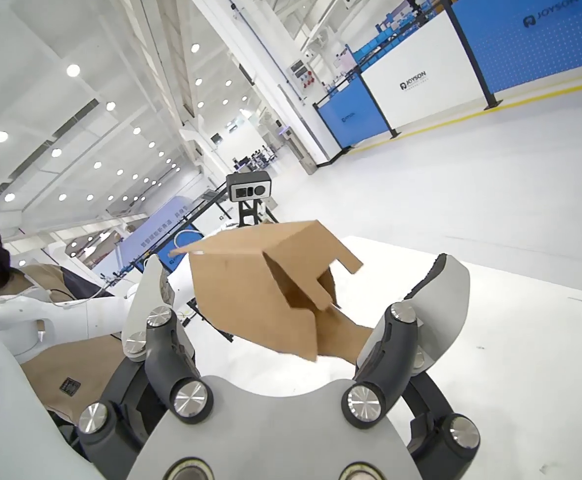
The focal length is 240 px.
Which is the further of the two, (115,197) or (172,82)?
(115,197)

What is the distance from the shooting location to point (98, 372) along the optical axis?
0.662 m

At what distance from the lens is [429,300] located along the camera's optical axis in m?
0.084

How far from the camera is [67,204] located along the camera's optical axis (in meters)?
4.509

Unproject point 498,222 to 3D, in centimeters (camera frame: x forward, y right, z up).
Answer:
(127.8, 113.1, 9.6)

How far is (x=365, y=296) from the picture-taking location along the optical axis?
0.588 m

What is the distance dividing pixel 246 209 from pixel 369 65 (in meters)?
3.186

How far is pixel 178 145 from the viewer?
17.127 feet

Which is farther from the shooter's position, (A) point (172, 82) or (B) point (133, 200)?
(B) point (133, 200)

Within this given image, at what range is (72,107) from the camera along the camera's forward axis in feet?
10.630

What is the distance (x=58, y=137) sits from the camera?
11.140ft

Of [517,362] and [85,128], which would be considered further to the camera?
[85,128]

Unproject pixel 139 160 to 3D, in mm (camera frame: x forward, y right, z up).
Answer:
(4956, -3228, 1657)

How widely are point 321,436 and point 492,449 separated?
364 millimetres

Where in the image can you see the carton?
[250,293]

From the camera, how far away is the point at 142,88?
3.921 m

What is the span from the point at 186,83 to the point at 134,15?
1677mm

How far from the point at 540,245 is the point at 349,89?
2846mm
